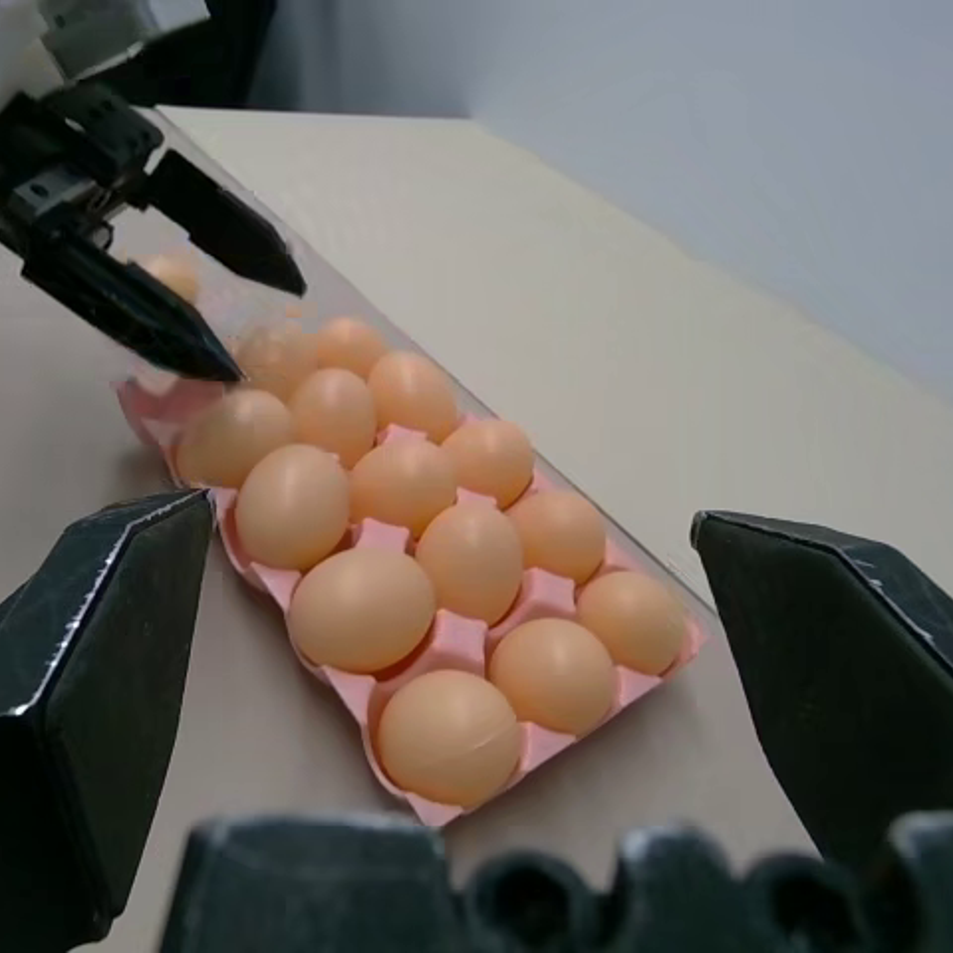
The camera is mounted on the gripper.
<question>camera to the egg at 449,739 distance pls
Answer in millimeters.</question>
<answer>The depth is 219 mm.</answer>
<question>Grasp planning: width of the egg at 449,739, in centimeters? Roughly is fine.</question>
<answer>Maybe 4 cm.</answer>
